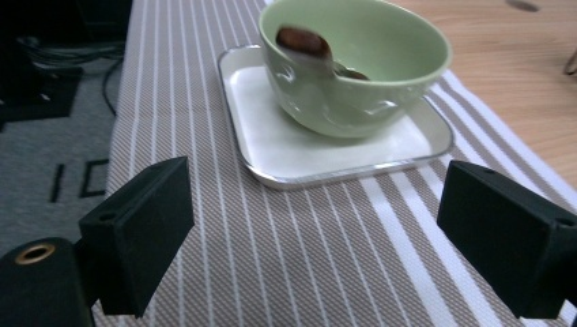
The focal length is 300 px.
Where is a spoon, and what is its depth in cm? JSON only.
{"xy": [309, 53], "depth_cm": 15.6}
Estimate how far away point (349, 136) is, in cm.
19.9
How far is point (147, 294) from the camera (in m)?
0.071
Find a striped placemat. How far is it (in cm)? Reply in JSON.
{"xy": [334, 255], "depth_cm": 16.0}
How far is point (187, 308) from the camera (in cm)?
13.6
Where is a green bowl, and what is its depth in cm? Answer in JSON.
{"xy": [387, 44], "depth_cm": 22.8}
